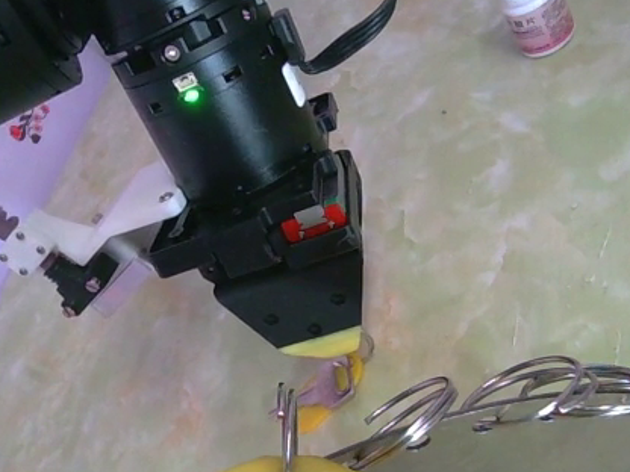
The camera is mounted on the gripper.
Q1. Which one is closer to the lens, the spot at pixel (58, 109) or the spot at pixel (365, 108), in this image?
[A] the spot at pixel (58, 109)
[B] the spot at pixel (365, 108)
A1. [B] the spot at pixel (365, 108)

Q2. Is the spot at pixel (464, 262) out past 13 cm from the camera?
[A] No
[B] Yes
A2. [B] Yes

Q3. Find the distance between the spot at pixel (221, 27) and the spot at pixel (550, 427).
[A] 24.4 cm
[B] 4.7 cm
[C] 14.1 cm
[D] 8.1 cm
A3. [C] 14.1 cm

